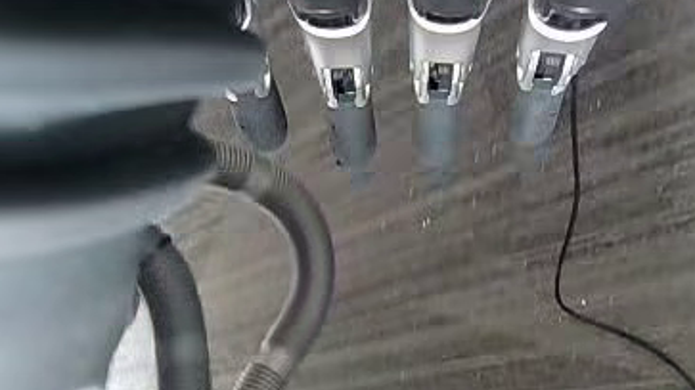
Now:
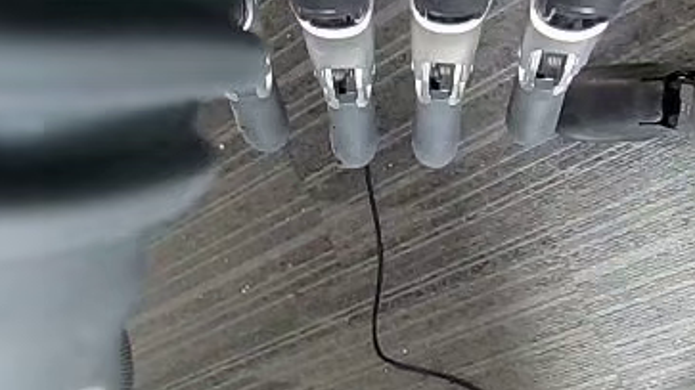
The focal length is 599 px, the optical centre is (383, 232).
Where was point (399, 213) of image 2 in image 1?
[601, 155]
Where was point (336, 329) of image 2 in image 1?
[512, 272]
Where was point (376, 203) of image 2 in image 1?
[578, 143]
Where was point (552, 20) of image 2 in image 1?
on the gripper
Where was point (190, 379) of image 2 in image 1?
[363, 301]
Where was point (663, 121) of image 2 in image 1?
out of view
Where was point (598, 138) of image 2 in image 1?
out of view
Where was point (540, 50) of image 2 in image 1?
on the gripper
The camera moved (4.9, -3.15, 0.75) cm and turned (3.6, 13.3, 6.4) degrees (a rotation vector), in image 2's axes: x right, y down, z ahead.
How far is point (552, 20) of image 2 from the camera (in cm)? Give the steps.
Match in image 1: it moves with the camera, so can't triangulate
Depth: about 13.2 cm
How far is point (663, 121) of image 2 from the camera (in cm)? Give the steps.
Match in image 1: out of view, so can't triangulate
Depth: about 51.0 cm
